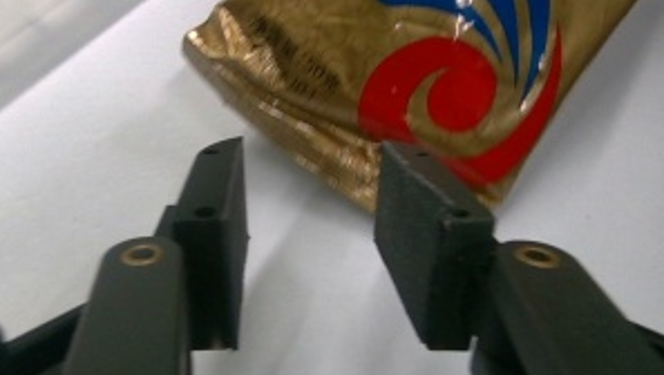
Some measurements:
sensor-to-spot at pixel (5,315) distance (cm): 11.4
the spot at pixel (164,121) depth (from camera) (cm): 15.4
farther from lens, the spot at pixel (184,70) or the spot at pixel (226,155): spot at pixel (184,70)
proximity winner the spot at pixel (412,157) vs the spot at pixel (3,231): spot at pixel (412,157)
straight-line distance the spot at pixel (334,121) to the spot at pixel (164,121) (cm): 5.9
